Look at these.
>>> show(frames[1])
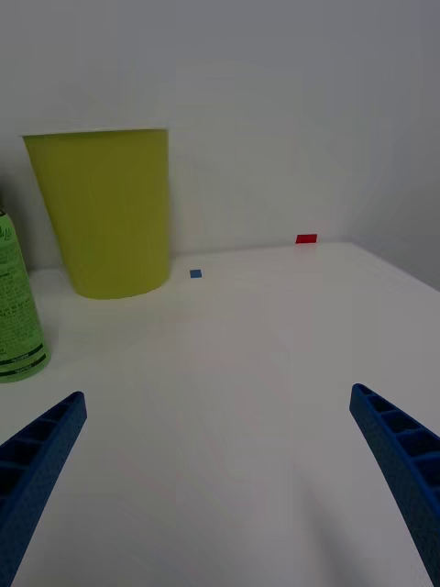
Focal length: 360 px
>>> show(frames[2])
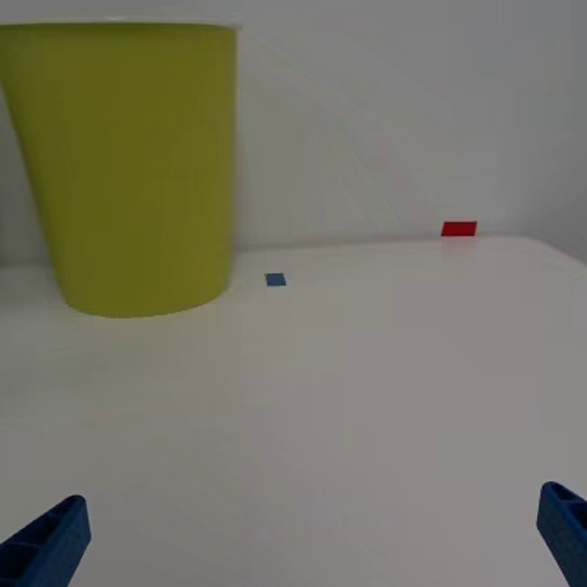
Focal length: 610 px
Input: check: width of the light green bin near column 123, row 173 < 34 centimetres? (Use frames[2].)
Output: yes
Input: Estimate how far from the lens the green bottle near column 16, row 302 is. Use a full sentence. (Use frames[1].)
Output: The depth at the green bottle near column 16, row 302 is 33.6 centimetres.
